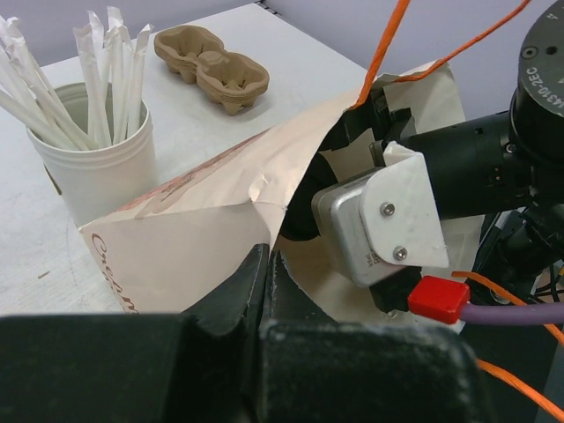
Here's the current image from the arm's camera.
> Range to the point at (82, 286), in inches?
Depth: 14.9 inches.
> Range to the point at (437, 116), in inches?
Depth: 9.8 inches.
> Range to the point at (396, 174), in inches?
Depth: 5.3 inches.
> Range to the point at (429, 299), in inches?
Depth: 5.4 inches.
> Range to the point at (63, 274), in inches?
Depth: 15.0 inches.
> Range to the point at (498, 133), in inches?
Depth: 7.1 inches.
